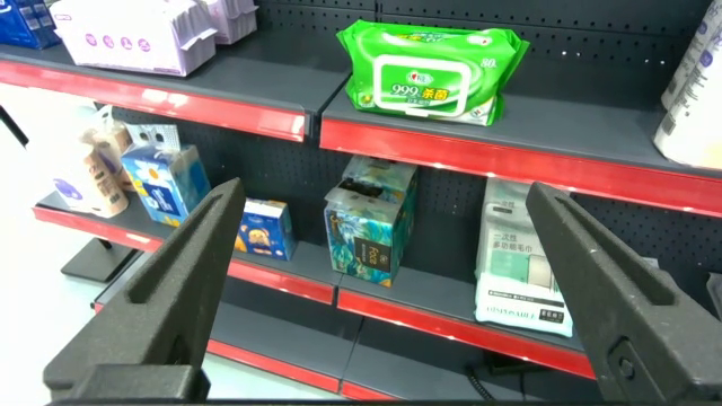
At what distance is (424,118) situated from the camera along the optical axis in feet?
1.594

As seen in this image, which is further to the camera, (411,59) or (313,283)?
(313,283)

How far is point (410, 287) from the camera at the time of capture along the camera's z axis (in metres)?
0.761

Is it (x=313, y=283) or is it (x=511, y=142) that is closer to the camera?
(x=511, y=142)

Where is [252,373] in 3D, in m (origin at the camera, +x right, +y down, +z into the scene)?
(-0.321, 0.472, 1.064)

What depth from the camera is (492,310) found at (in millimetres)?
691

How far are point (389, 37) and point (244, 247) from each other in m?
0.541

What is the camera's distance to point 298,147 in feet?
2.892

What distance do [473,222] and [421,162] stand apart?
0.449 metres

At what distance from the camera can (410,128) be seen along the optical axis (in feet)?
1.541

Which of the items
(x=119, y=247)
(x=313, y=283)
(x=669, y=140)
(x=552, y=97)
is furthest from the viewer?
(x=119, y=247)

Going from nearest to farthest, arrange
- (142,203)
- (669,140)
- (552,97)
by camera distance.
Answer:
(669,140) < (552,97) < (142,203)

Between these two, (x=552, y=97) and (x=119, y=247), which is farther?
(x=119, y=247)

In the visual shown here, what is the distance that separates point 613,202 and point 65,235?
1.781 m

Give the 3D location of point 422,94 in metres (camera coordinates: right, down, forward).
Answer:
(0.070, -0.139, 0.453)

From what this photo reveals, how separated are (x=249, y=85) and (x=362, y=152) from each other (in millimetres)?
204

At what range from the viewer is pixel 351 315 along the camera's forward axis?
109.5 centimetres

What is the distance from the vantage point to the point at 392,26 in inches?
18.35

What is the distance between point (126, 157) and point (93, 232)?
0.853ft

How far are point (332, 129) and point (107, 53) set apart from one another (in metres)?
0.374

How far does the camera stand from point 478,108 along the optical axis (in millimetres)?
455

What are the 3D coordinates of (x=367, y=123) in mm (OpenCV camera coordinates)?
(4, -109, 480)

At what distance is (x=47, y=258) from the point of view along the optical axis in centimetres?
134.0
